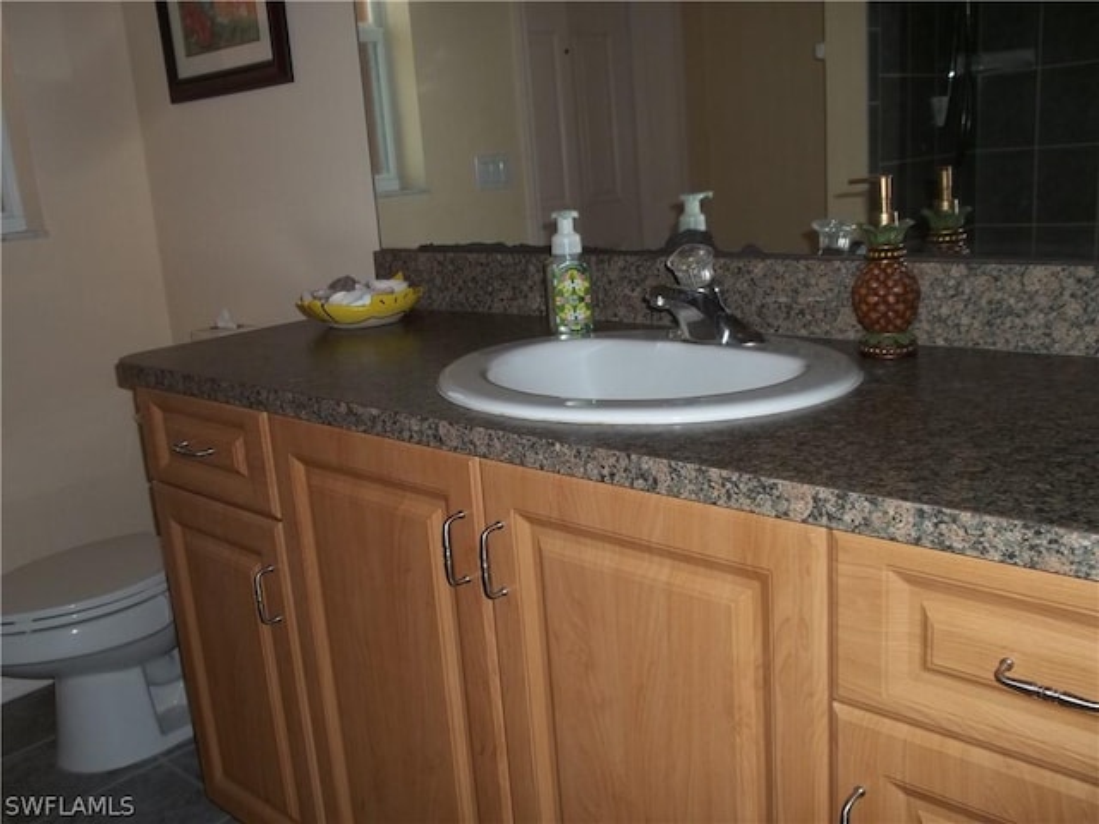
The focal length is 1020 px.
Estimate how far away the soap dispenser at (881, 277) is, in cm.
124.5
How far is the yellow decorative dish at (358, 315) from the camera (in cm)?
179.6
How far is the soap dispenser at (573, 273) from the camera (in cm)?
148.9
